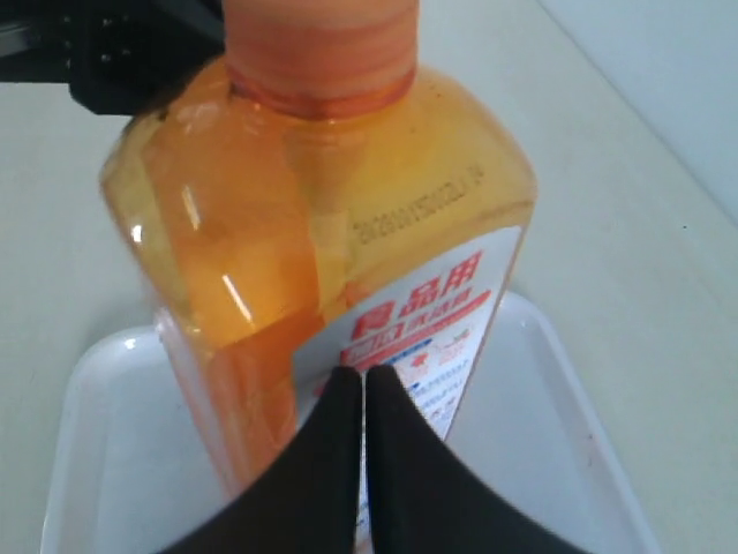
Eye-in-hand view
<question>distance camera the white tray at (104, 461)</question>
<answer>roughly 27.2 cm</answer>
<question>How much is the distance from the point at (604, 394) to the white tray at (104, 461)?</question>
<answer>roughly 26.0 cm</answer>
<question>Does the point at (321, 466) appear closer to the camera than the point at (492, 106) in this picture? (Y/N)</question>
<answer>Y</answer>
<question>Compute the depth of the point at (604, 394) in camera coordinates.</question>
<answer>roughly 31.6 cm</answer>
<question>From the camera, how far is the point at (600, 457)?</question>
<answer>roughly 28.7 cm</answer>
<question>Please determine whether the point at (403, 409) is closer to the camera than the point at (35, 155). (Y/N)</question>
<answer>Y</answer>
